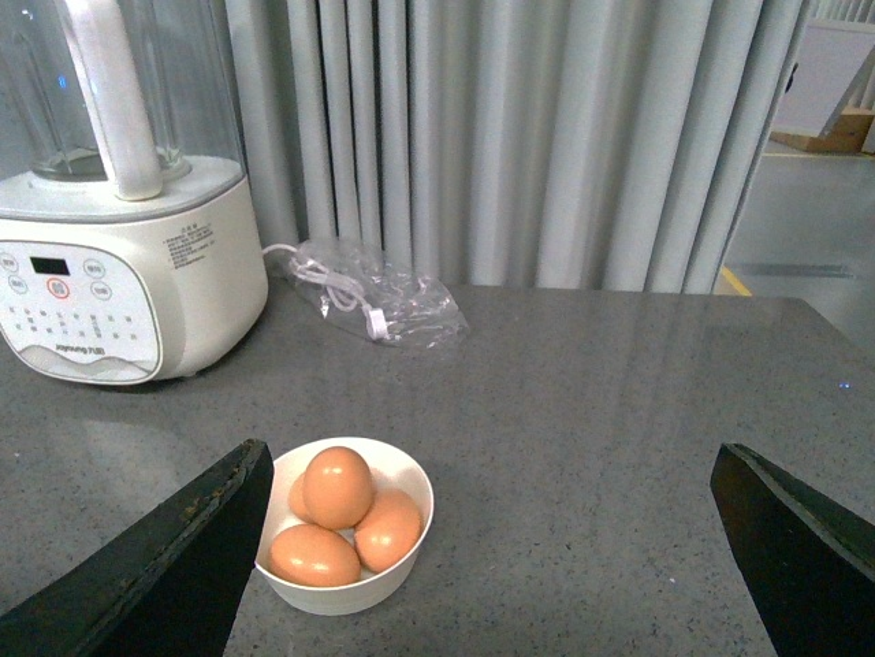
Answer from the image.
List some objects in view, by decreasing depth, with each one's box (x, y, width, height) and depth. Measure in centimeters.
1. white cable: [262, 244, 126, 97]; 66.0 cm
2. clear plastic bag: [265, 238, 204, 110]; 65.8 cm
3. gray curtain: [226, 0, 583, 293]; 62.5 cm
4. white kitchen appliance: [0, 0, 267, 385]; 42.3 cm
5. white bowl: [256, 437, 177, 179]; 38.4 cm
6. brown egg: [288, 474, 25, 49]; 36.4 cm
7. brown egg: [354, 489, 68, 85]; 32.8 cm
8. brown egg: [302, 446, 73, 84]; 31.7 cm
9. brown egg: [269, 524, 92, 63]; 31.2 cm

